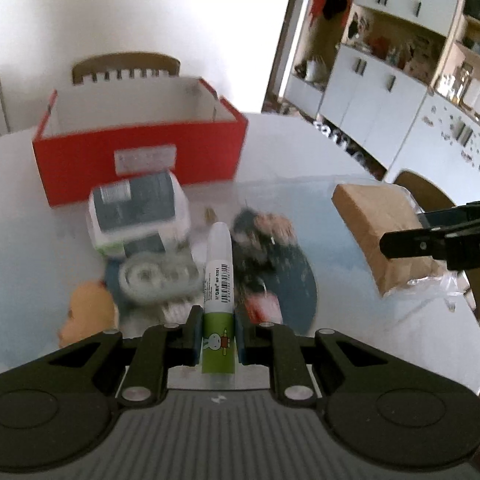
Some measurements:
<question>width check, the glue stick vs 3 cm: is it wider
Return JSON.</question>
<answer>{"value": false}</answer>
